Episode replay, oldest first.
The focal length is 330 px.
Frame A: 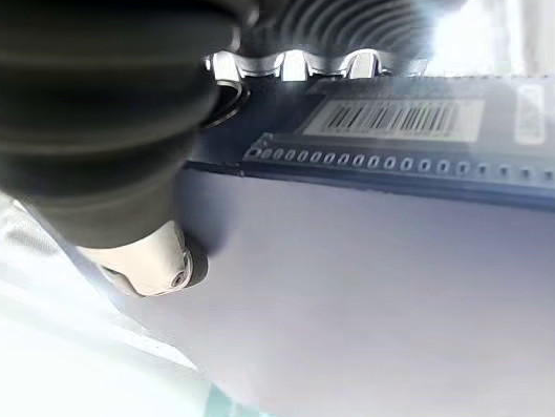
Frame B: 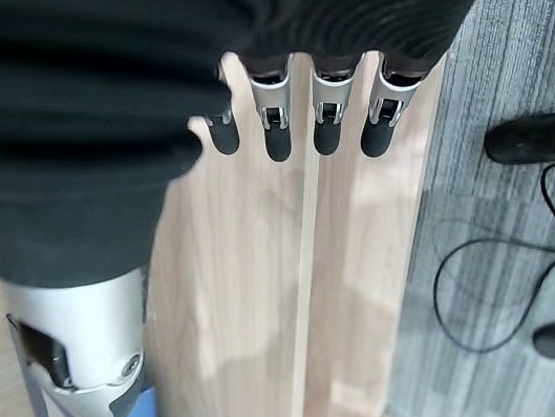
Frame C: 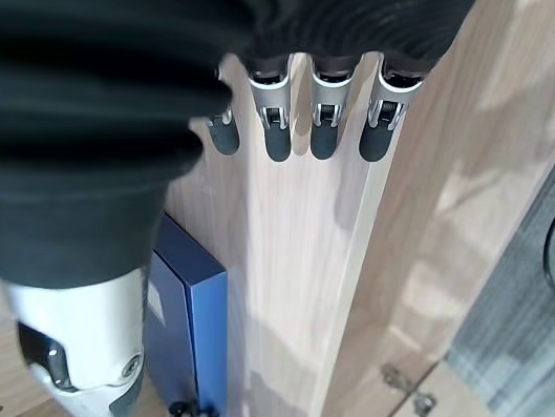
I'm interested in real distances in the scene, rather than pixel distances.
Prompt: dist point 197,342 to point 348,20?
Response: 0.308 metres

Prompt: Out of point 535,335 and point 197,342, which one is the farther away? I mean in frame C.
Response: point 535,335

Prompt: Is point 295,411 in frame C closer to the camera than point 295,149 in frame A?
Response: no

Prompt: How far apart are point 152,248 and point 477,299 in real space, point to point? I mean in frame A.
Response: 0.100 metres

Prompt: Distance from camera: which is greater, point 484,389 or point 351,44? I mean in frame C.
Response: point 484,389

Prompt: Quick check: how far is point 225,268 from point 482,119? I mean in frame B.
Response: 0.514 metres

